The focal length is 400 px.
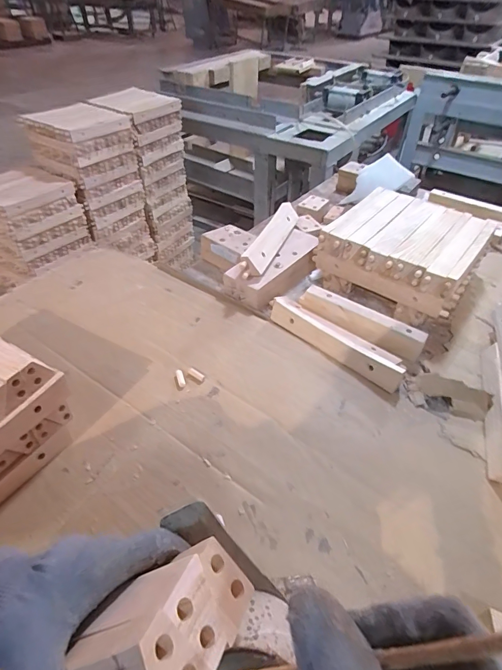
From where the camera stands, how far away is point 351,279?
30.44 inches

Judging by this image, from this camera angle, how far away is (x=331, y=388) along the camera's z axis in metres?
0.62

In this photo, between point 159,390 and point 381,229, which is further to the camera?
point 381,229

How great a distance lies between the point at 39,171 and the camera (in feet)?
4.70

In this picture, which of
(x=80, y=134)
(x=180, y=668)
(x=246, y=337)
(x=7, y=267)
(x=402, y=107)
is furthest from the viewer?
(x=402, y=107)

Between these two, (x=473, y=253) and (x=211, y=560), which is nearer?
(x=211, y=560)

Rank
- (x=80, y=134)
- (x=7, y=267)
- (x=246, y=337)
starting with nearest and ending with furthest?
(x=246, y=337)
(x=80, y=134)
(x=7, y=267)

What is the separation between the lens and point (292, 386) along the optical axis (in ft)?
2.05

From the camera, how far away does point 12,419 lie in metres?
0.44

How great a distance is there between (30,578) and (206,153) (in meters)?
2.55

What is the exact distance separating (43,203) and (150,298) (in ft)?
2.69

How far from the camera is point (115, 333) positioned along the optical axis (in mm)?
713

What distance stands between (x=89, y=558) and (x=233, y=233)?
2.361 feet

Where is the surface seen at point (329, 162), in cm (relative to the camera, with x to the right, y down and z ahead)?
(35.6, -78.1, 181.1)

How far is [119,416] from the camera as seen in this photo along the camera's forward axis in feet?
1.91

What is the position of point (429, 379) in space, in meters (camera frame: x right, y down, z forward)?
(0.271, 0.068, 0.608)

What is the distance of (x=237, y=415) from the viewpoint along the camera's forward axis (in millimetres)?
589

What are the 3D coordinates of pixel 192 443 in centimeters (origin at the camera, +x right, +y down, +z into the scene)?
(-8.1, 15.1, 55.9)

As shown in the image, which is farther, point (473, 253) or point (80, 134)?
point (80, 134)

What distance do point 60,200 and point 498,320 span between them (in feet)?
4.42

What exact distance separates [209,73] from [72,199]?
1422mm

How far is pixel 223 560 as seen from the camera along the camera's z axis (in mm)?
227

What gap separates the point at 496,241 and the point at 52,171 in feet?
4.65
